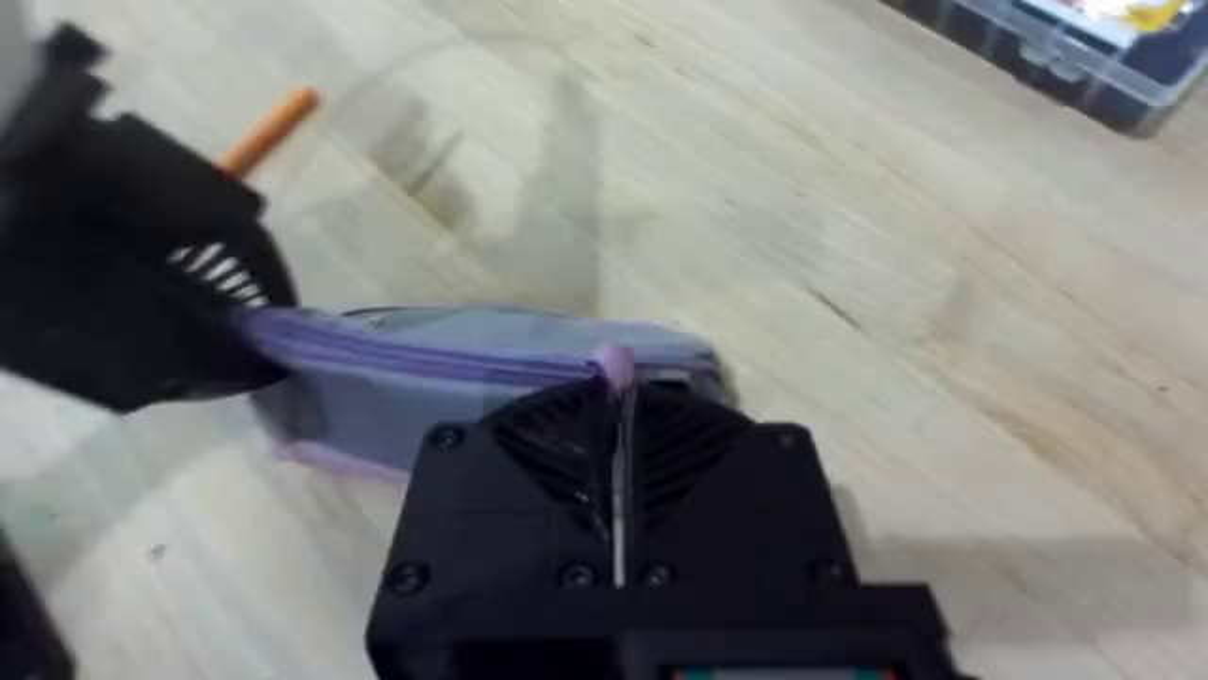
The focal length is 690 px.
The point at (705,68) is 0mm above the table.
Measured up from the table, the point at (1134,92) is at 23mm.
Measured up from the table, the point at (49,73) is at 182mm.
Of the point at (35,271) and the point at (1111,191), the point at (35,271) is higher.
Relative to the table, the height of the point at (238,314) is 102mm.
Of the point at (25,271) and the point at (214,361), the point at (214,361) is lower.
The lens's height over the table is 308mm.
